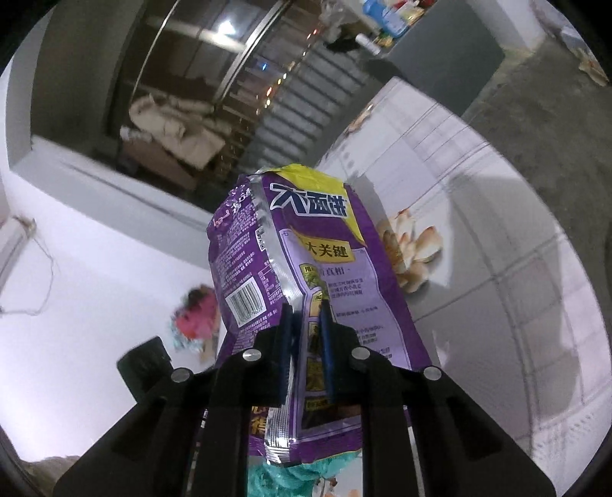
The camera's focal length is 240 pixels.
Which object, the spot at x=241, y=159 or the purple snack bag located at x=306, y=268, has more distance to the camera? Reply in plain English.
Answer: The spot at x=241, y=159, it's more distant.
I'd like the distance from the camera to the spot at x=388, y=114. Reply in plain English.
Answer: 0.265 meters, roughly.
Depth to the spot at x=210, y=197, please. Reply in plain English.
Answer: Approximately 2.125 meters.
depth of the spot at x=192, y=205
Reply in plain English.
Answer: It's roughly 1.385 meters from the lens.
